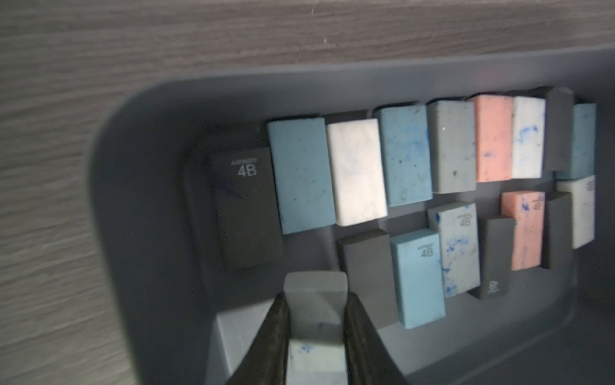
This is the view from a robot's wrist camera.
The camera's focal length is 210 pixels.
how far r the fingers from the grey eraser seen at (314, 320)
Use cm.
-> 1.4cm.
